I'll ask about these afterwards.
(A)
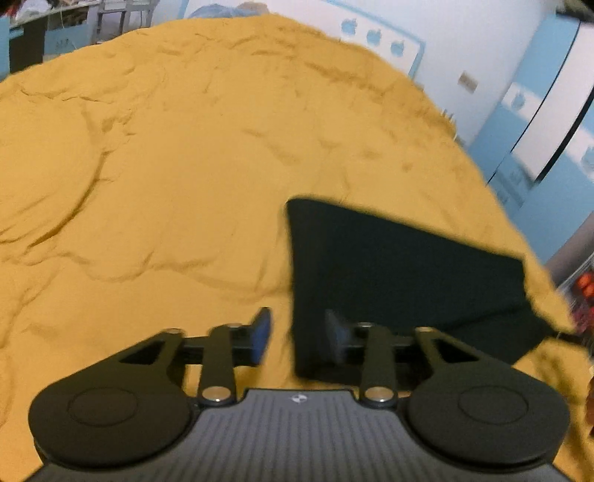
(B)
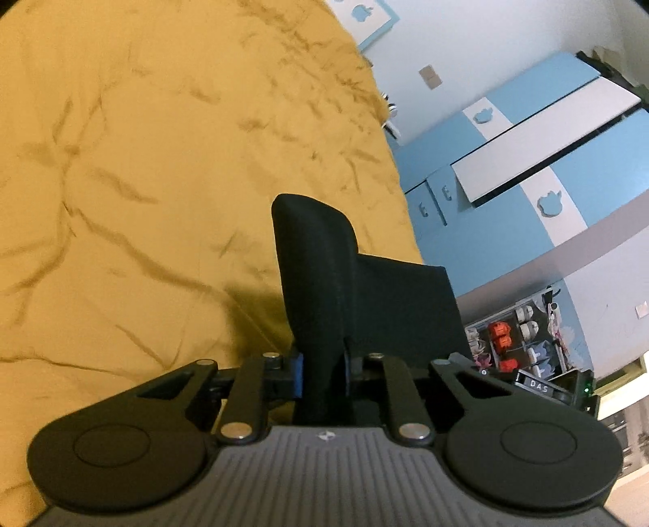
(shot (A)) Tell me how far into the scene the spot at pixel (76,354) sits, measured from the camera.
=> 4.8 inches
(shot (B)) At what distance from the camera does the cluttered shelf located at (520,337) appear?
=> 53.3 inches
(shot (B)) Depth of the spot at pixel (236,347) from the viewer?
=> 8.4 inches
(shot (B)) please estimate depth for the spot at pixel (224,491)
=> 1.7 inches
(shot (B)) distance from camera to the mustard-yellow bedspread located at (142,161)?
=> 8.4 inches
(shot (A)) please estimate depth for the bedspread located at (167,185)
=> 10.7 inches
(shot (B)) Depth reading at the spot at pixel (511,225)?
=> 51.3 inches
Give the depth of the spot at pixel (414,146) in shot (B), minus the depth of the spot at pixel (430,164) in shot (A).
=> 52.5 inches
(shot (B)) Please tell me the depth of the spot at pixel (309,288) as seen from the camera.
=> 5.6 inches
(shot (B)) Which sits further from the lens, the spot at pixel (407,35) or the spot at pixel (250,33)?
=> the spot at pixel (407,35)
